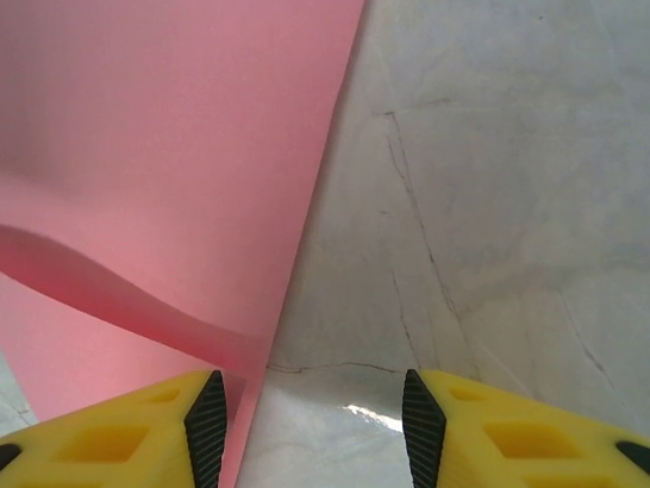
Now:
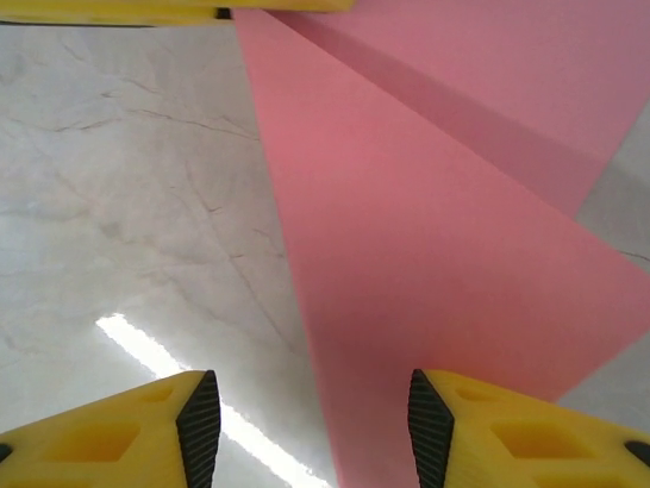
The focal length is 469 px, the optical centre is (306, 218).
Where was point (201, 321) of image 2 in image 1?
hidden
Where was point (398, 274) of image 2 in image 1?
hidden
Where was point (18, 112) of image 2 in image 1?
out of view
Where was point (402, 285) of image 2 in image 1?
hidden
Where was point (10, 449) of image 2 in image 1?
on the gripper
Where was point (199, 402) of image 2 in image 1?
on the gripper
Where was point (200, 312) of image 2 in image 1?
hidden
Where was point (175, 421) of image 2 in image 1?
on the gripper
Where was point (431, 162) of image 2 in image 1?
[150, 296]
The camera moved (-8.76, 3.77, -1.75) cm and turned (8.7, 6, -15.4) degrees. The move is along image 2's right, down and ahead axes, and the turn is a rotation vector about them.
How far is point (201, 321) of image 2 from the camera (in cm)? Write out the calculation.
Same point in image 1: hidden, so can't triangulate
Estimated depth: about 13.2 cm
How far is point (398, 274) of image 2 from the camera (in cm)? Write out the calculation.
Same point in image 1: hidden, so can't triangulate
Estimated depth: about 12.3 cm
